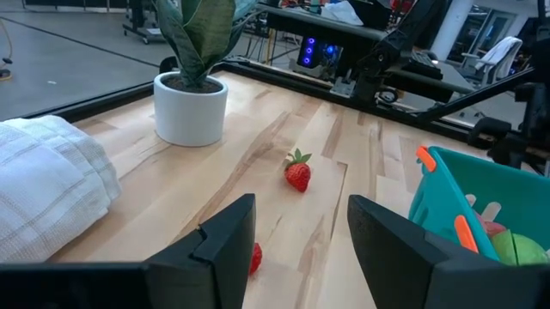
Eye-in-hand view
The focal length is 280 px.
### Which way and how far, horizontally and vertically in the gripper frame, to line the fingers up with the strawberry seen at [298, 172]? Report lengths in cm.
Right 1.6 cm / down 9.5 cm.

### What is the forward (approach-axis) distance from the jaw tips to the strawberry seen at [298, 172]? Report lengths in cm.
About 25.1 cm.

